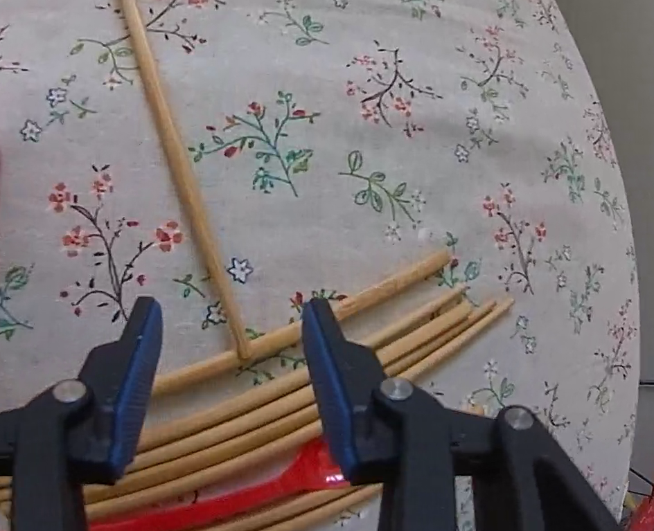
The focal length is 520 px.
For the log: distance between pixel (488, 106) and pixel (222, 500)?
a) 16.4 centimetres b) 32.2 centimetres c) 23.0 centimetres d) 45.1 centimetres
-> c
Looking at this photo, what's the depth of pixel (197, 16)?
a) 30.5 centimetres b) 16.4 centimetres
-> b
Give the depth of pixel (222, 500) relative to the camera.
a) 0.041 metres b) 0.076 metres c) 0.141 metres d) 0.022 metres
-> c
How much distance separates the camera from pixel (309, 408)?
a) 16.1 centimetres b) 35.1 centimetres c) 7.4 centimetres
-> a
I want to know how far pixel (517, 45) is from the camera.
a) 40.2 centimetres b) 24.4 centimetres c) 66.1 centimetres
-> b
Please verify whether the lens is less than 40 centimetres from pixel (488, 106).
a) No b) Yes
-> b
